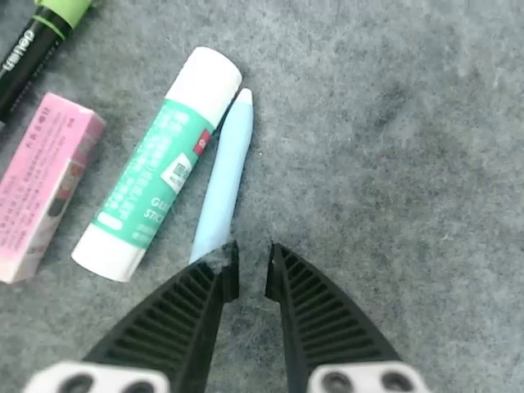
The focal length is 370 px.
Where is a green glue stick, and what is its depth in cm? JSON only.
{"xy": [111, 247], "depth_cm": 11.6}
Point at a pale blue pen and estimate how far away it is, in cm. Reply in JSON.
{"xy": [211, 235], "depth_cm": 12.9}
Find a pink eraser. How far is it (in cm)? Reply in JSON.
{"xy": [44, 172], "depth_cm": 11.5}
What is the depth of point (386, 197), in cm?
14.7
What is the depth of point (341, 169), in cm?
14.5
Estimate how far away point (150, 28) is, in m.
0.140
